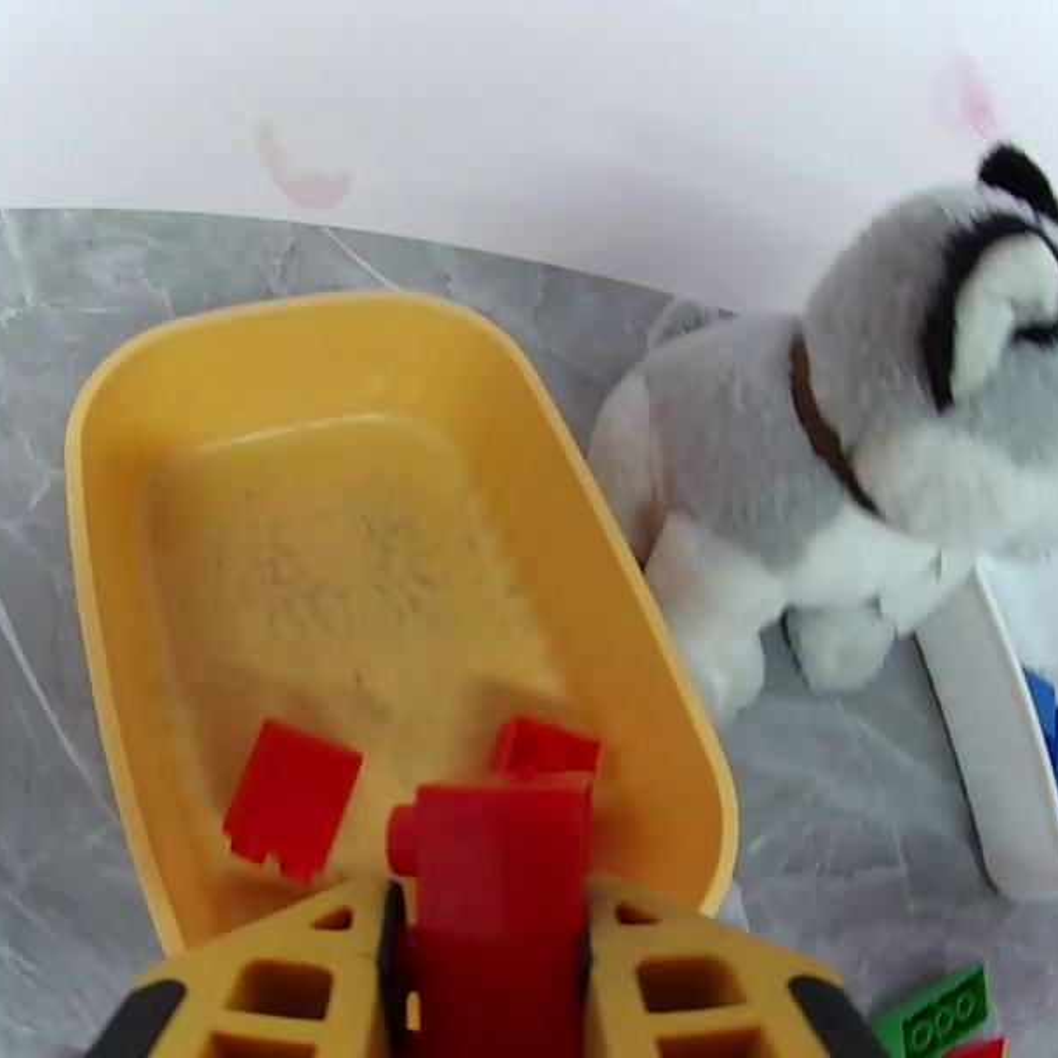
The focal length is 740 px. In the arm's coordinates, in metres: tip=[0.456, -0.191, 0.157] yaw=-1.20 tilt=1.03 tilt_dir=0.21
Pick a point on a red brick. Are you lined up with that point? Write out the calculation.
Red brick: pixel (503, 869)
Spot straight below the gripper: (508, 903)
Gap right in the image ≈ -0.007 m
Gap up in the image ≈ 0.004 m
Image right, in the arm's axes = (cos(yaw), sin(yaw)) = (cos(-1.20), sin(-1.20)) = (0.362, -0.932)
Image up, in the arm's axes = (-sin(yaw), cos(yaw)) = (0.932, 0.362)
Move = gap right × image right + gap up × image up = -0.007 × (0.362, -0.932) + 0.004 × (0.932, 0.362) = (0.001, 0.008) m
Target = tip + move = (0.456, -0.191) + (0.001, 0.008) = (0.457, -0.183) m
Length of the move = √(0.001² + 0.008²) = 0.008 m
Lined up (within 0.02 m)? 0.008 < 0.02, so yes
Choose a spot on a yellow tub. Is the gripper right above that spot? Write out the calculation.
Yellow tub: pixel (93, 524)
Spot straight below the gripper: (508, 903)
Gap right in the image ≈ -0.099 m
Gap up in the image ≈ 0.101 m
Image right, in the arm's axes = (cos(yaw), sin(yaw)) = (cos(-1.20), sin(-1.20)) = (0.362, -0.932)
Image up, in the arm's axes = (-sin(yaw), cos(yaw)) = (0.932, 0.362)
Move = gap right × image right + gap up × image up = -0.099 × (0.362, -0.932) + 0.101 × (0.932, 0.362) = (0.058, 0.129) m
Target = tip + move = (0.456, -0.191) + (0.058, 0.129) = (0.514, -0.062) m
Length of the move = √(0.058² + 0.129²) = 0.141 m
Lined up (within 0.02 m)? 0.141 ≥ 0.02, so no
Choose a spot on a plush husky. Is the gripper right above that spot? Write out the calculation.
Plush husky: pixel (876, 453)
Spot straight below the gripper: (508, 903)
Gap right in the image ≈ 0.108 m
Gap up in the image ≈ 0.107 m
Image right, in the arm's axes = (cos(yaw), sin(yaw)) = (cos(-1.20), sin(-1.20)) = (0.362, -0.932)
Image up, in the arm's axes = (-sin(yaw), cos(yaw)) = (0.932, 0.362)
Move = gap right × image right + gap up × image up = 0.108 × (0.362, -0.932) + 0.107 × (0.932, 0.362) = (0.139, -0.062) m
Target = tip + move = (0.456, -0.191) + (0.139, -0.062) = (0.595, -0.253) m
Length of the move = √(0.139² + (-0.062)²) = 0.152 m
Lined up (within 0.02 m)? 0.152 ≥ 0.02, so no
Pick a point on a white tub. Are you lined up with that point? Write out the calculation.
White tub: pixel (1015, 747)
Spot straight below the gripper: (508, 903)
Gap right in the image ≈ 0.272 m
Gap up in the image ≈ 0.045 m
Image right, in the arm's axes = (cos(yaw), sin(yaw)) = (cos(-1.20), sin(-1.20)) = (0.362, -0.932)
Image up, in the arm's axes = (-sin(yaw), cos(yaw)) = (0.932, 0.362)
Move = gap right × image right + gap up × image up = 0.272 × (0.362, -0.932) + 0.045 × (0.932, 0.362) = (0.140, -0.237) m
Target = tip + move = (0.456, -0.191) + (0.140, -0.237) = (0.596, -0.428) m
Length of the move = √(0.140² + (-0.237)²) = 0.275 m
Lined up (within 0.02 m)? 0.275 ≥ 0.02, so no
